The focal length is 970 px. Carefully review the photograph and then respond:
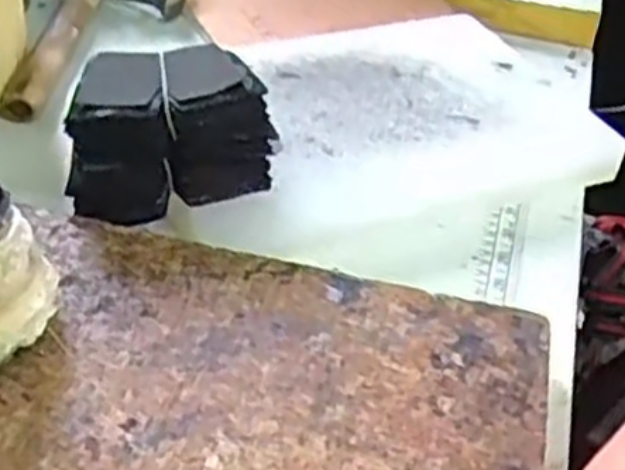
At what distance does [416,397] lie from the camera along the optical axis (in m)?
0.44

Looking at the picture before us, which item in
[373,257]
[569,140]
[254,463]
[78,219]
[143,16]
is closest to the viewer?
[254,463]

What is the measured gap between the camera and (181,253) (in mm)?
502

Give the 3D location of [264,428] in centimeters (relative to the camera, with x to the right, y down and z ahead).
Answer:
(-2.1, 8.4, 42.1)

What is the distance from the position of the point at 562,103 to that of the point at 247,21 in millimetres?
250

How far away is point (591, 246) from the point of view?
96.6 cm

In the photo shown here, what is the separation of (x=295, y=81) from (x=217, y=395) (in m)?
0.28

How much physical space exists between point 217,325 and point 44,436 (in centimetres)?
9.8

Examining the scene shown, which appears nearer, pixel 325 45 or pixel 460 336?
pixel 460 336

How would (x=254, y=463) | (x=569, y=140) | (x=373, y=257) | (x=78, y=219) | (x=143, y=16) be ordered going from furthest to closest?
(x=143, y=16)
(x=569, y=140)
(x=373, y=257)
(x=78, y=219)
(x=254, y=463)

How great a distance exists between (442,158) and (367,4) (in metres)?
0.22

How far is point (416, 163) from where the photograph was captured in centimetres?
60.2

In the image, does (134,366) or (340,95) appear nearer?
(134,366)

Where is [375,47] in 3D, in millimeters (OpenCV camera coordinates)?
(46, -134, 693)

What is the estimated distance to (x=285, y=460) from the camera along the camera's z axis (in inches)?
16.12

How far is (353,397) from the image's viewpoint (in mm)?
440

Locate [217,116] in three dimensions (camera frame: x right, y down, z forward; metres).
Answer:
(-0.050, -0.062, 0.510)

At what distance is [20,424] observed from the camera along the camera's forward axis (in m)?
0.41

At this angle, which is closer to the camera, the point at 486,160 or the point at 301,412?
the point at 301,412

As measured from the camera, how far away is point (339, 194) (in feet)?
1.91

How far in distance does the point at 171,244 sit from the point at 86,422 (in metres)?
0.12

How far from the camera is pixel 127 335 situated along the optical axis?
45.5 cm

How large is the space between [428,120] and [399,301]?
0.580 feet
